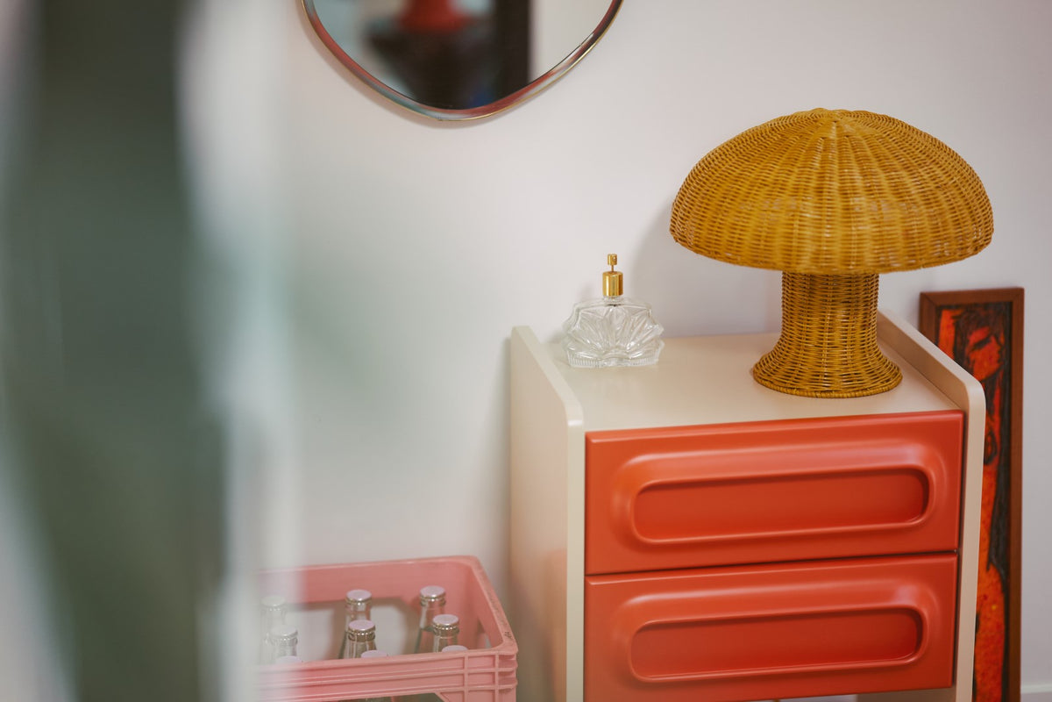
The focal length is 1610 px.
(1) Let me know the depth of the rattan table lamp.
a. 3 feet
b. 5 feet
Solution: b
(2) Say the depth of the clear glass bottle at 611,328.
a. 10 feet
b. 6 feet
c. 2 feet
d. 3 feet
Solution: b
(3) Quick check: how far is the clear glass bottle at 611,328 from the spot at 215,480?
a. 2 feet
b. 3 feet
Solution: b
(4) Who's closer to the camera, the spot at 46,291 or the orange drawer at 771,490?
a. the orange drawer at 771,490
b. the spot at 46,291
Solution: b
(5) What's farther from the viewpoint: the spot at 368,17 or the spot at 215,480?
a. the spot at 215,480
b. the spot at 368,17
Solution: b
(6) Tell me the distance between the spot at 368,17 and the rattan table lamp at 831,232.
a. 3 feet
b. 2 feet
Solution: b
